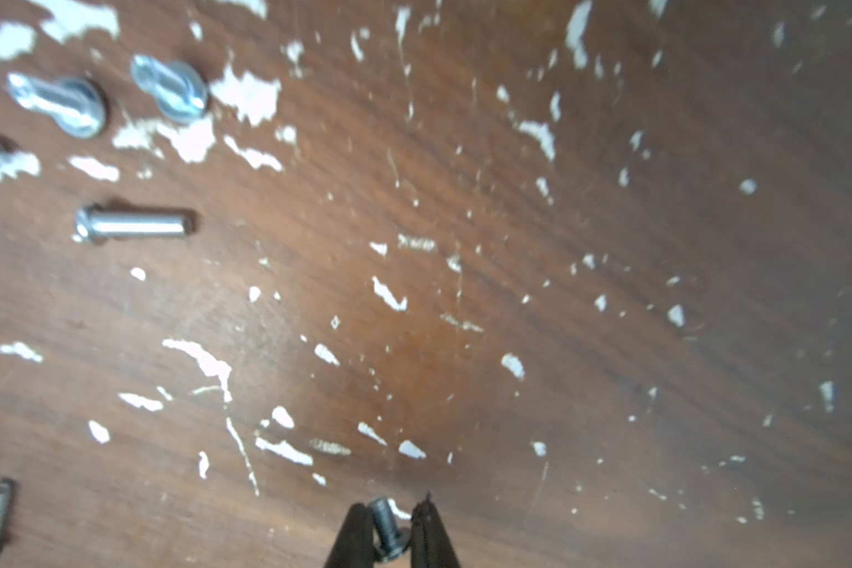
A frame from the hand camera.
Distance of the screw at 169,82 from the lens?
approx. 3.3 inches
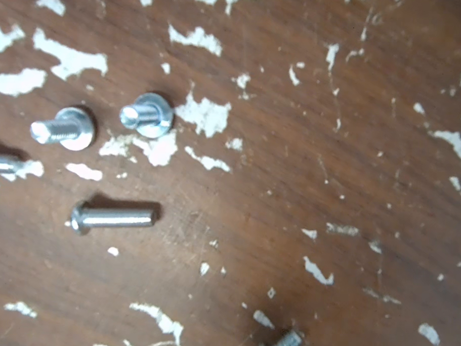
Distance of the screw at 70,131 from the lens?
approx. 3.8 inches
